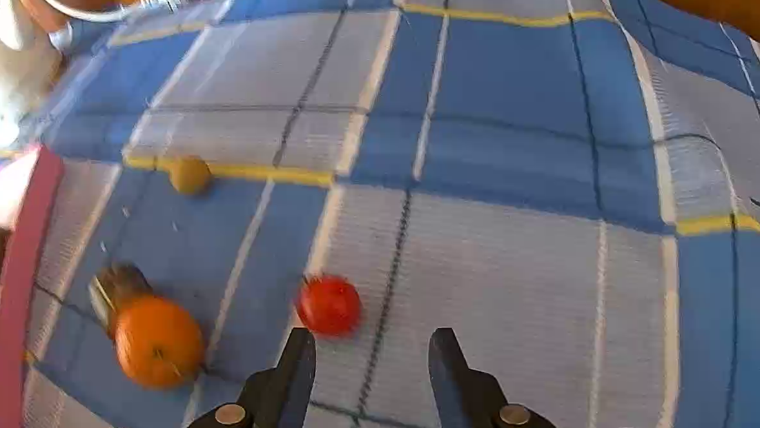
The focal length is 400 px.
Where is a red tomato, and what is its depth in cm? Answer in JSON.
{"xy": [327, 301], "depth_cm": 15.5}
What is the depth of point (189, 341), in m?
0.155
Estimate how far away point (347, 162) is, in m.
0.209
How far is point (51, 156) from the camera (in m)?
0.245
